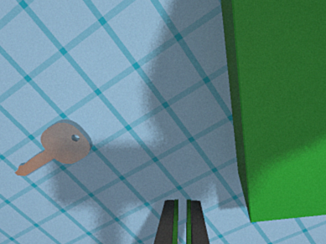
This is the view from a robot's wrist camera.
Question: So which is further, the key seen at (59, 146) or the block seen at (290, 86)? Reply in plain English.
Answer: Comparing the key seen at (59, 146) with the block seen at (290, 86), the object at greater depth is the key.

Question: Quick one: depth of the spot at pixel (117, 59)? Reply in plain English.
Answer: The spot at pixel (117, 59) has a depth from the camera of 4.8 in.

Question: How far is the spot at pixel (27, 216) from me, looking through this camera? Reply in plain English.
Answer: From the lens, the spot at pixel (27, 216) is about 6.8 in away.

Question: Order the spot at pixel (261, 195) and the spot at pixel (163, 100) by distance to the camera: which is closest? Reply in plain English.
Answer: In the comparison between the spot at pixel (261, 195) and the spot at pixel (163, 100), the closer to the camera is the spot at pixel (261, 195).

